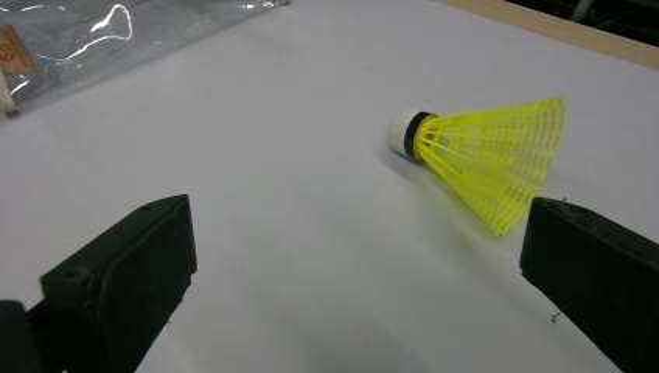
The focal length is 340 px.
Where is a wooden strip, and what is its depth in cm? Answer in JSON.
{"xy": [580, 34], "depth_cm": 32.2}
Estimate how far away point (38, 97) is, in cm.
24.3
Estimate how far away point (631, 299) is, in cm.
6.4
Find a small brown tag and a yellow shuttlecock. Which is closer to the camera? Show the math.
Small brown tag: at (17, 64), depth ≈ 23.3 cm
Yellow shuttlecock: at (488, 148), depth ≈ 15.2 cm
Comparison: 15.2 < 23.3
Closer: yellow shuttlecock
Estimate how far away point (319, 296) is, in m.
0.149
